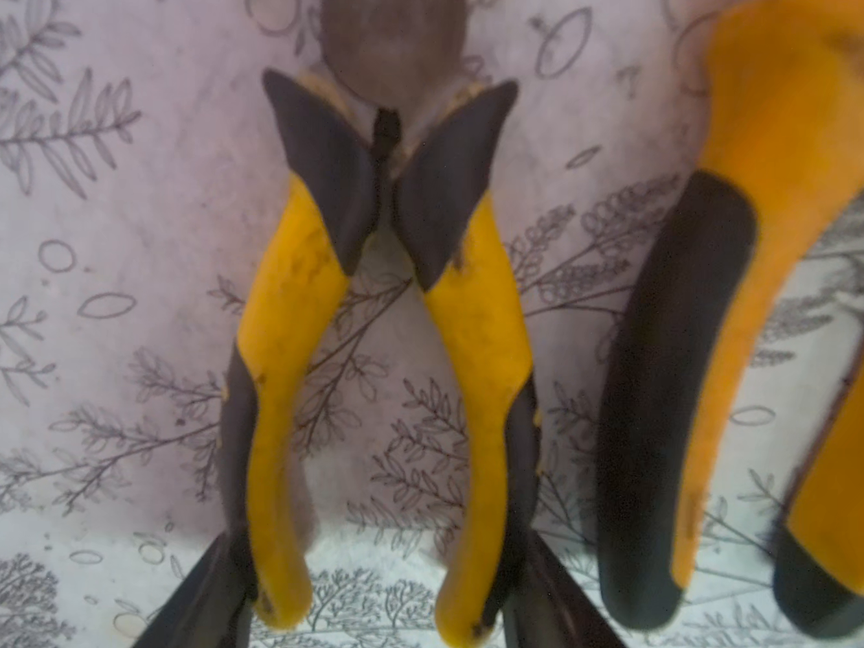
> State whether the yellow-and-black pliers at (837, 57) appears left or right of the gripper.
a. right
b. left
a
